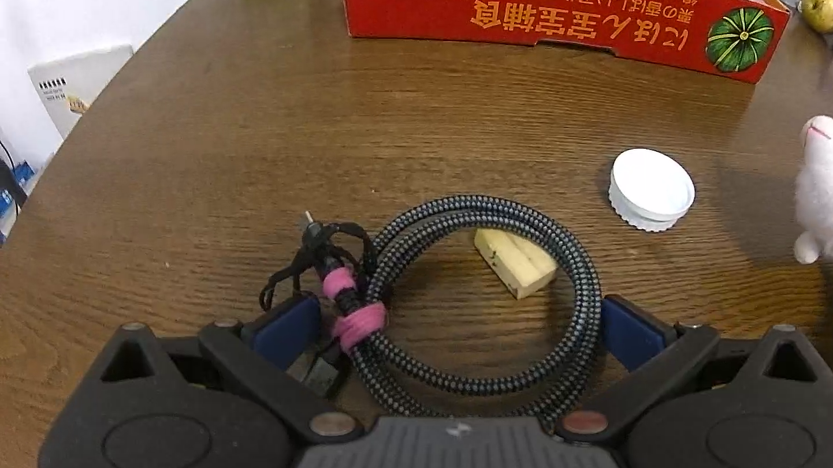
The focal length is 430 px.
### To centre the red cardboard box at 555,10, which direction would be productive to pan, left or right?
right

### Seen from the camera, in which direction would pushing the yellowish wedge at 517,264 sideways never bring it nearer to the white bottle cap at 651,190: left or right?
left

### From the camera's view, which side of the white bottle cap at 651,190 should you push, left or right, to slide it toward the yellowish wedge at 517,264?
right

